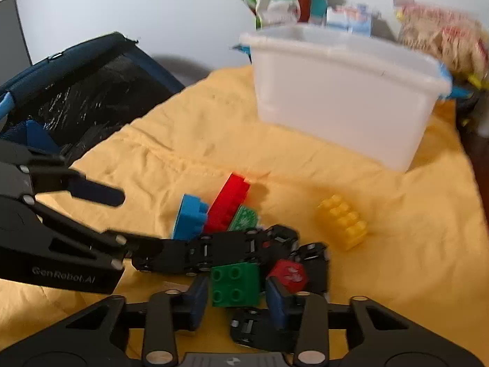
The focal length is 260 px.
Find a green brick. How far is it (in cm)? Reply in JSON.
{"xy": [235, 284], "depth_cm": 17.2}
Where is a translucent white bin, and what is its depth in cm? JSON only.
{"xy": [359, 92], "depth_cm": 23.7}
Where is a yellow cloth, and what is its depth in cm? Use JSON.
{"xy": [424, 260], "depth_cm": 18.7}
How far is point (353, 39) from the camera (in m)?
0.30
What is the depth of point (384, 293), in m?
0.18
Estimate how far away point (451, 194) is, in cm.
22.9
